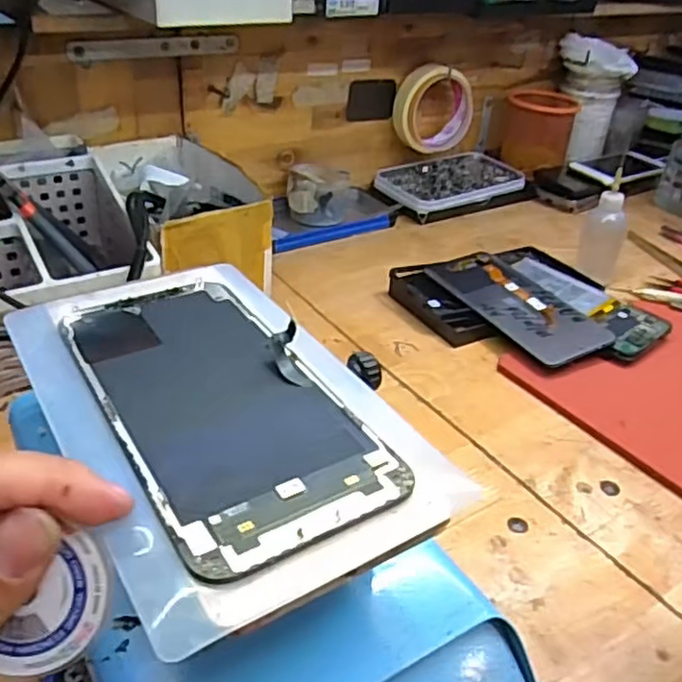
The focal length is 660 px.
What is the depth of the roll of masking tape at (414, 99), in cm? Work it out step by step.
Opposite edges: (432, 63), (432, 154)
Actual size ≈ 10.5 cm
Size in pixels = 154 − 63 = 91 px
Distance from the camera = focal length × actual size ÷ size in pixels = 660 × 10.5 ÷ 91 = 76.2 cm
